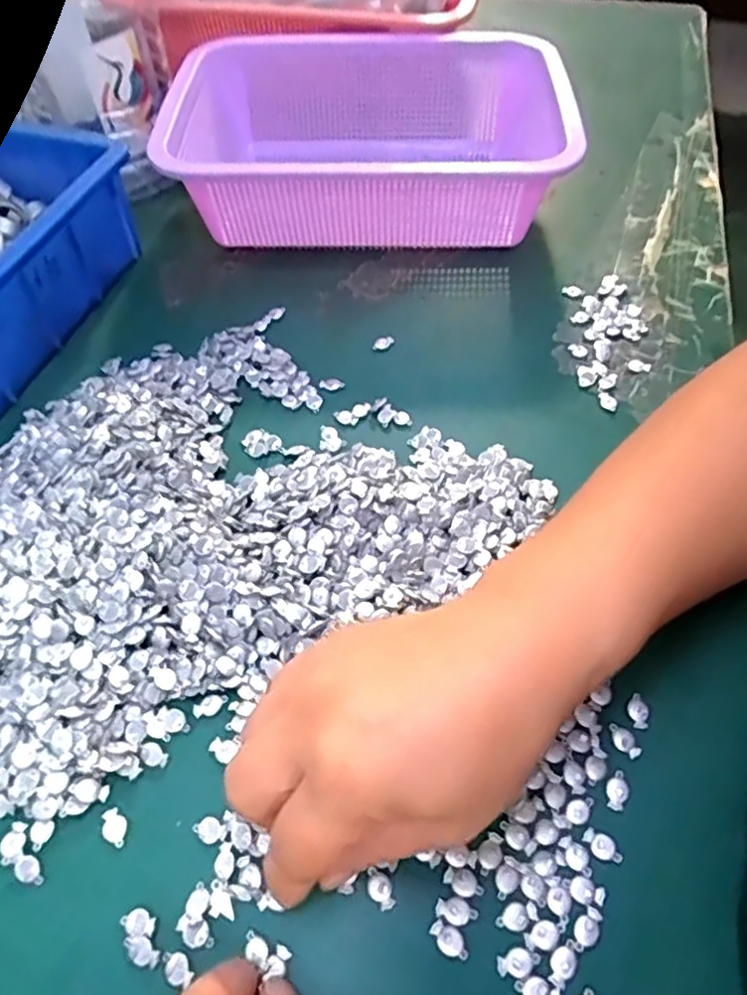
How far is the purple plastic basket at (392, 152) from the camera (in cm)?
46.8
